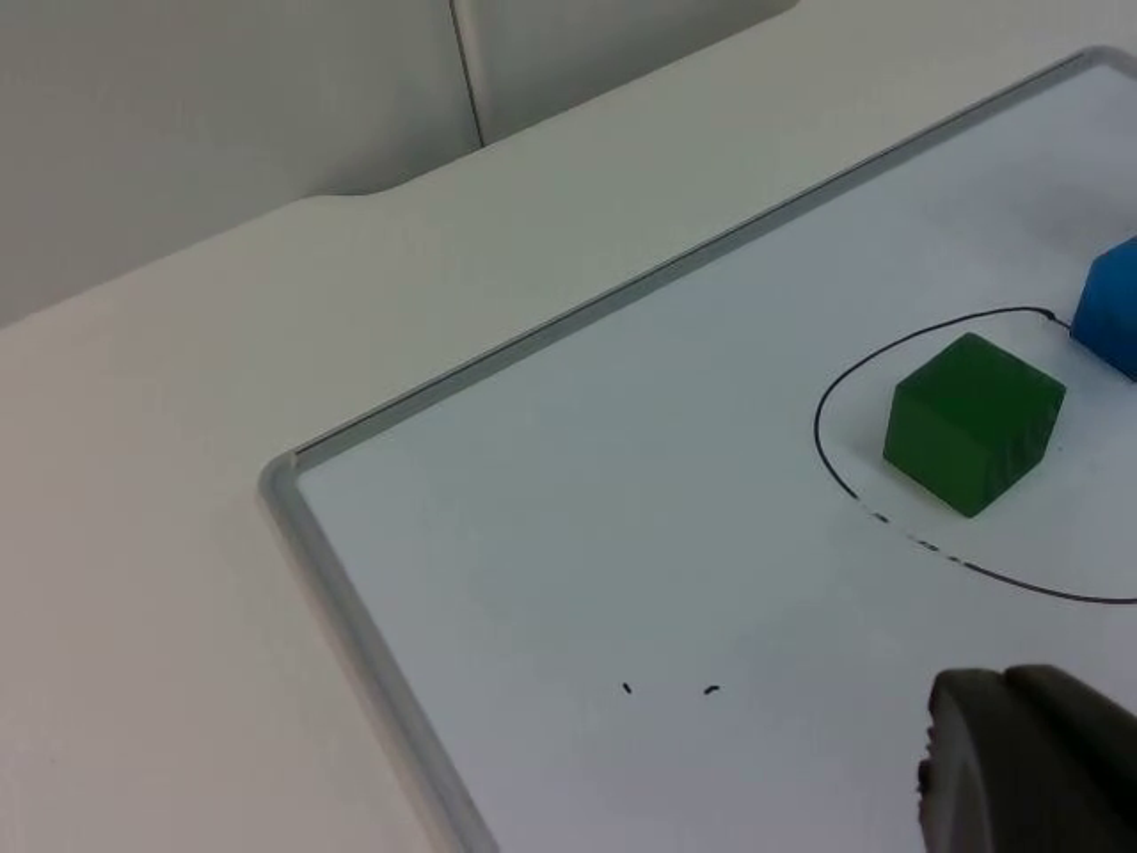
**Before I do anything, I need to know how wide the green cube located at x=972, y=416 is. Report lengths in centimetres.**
7.0 cm.

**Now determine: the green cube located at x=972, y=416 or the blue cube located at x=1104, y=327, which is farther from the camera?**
The blue cube.

